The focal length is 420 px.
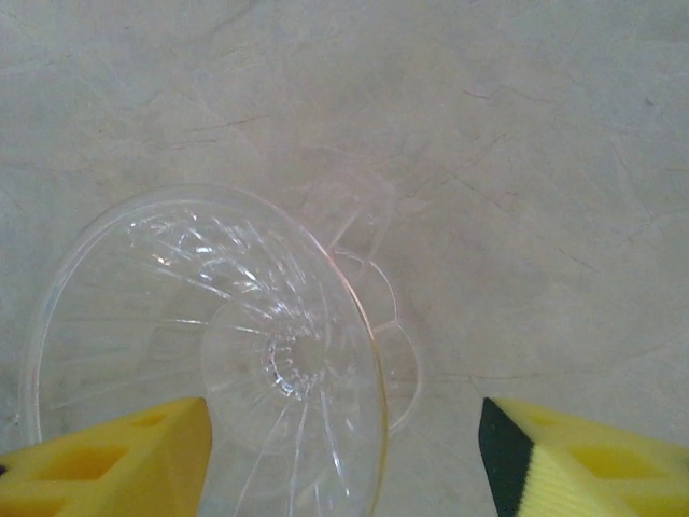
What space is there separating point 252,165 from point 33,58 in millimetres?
173

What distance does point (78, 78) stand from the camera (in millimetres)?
238

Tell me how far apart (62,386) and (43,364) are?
0.020 m

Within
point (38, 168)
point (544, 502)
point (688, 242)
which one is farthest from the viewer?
point (38, 168)

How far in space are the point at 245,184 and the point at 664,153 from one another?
0.529 ft

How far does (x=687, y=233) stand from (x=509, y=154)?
0.203 ft

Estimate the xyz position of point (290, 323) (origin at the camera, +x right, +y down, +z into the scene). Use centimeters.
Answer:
(-2.0, 2.6, 17.5)

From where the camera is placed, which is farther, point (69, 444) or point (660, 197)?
point (660, 197)

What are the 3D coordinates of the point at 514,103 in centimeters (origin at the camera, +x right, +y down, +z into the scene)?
(6.5, -5.8, 15.7)

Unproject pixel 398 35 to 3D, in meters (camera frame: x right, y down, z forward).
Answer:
(0.025, -0.093, 0.174)

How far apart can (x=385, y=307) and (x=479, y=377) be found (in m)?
0.043

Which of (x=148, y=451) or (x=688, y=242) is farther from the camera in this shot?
(x=688, y=242)

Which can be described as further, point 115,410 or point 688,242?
point 115,410

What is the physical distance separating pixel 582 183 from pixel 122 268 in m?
0.209

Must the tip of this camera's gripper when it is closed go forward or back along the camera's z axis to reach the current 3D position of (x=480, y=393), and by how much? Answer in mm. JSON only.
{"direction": "forward", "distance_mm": 61}

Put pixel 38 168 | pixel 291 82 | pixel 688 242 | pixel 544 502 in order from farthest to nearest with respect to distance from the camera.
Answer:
pixel 38 168 → pixel 291 82 → pixel 688 242 → pixel 544 502

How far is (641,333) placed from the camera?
139 mm

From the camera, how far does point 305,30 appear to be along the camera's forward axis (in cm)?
19.0

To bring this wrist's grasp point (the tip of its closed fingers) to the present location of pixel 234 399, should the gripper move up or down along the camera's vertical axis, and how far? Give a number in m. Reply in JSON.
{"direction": "down", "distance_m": 0.025}

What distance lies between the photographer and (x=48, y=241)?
23.7 centimetres

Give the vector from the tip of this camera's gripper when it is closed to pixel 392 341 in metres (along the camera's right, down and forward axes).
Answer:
(0.019, -0.003, 0.073)

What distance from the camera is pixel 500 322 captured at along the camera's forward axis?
0.504ft

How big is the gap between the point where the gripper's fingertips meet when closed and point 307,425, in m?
0.086

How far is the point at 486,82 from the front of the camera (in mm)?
161

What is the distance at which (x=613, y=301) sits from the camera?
142 millimetres

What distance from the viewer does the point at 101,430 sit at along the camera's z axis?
2.94 inches

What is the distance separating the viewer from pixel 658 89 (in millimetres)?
142
